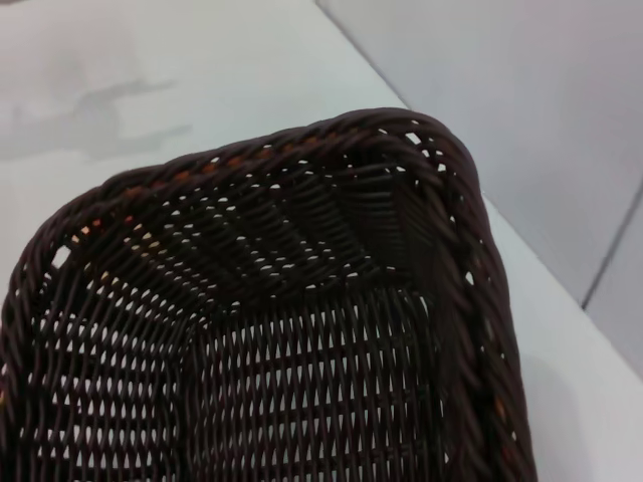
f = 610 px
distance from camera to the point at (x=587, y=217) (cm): 37
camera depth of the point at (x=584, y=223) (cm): 37
